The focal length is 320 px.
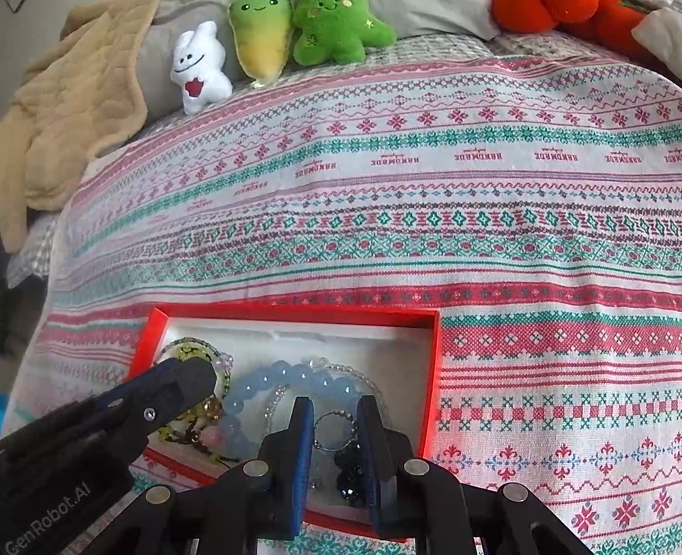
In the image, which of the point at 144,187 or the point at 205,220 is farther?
the point at 144,187

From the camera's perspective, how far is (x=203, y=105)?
502mm

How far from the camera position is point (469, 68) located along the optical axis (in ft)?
0.91

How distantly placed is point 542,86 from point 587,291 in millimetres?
235

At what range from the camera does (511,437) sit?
0.13 metres

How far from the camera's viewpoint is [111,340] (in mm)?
245

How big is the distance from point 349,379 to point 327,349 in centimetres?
2.0

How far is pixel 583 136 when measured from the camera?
0.21 m

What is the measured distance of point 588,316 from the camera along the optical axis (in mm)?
144

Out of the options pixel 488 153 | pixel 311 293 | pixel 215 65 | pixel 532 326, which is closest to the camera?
pixel 532 326

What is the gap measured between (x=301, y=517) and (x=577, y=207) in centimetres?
25.4

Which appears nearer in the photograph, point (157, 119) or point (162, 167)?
point (162, 167)

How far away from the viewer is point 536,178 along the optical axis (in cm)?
21.6

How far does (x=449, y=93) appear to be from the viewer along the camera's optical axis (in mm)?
269

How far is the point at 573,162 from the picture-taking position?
0.21 m

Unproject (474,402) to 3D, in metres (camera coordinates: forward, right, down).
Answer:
(0.148, 0.070, 0.062)

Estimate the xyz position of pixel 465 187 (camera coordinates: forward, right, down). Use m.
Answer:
(0.232, 0.096, -0.072)

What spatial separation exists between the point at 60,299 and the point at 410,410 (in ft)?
1.64

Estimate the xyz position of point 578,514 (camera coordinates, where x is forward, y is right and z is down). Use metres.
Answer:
(0.092, 0.119, 0.108)

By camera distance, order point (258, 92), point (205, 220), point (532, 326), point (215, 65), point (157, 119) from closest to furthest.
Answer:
1. point (532, 326)
2. point (205, 220)
3. point (258, 92)
4. point (215, 65)
5. point (157, 119)

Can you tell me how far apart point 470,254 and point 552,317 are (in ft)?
0.21

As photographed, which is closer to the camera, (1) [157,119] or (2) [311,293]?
(2) [311,293]

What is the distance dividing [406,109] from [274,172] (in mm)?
141
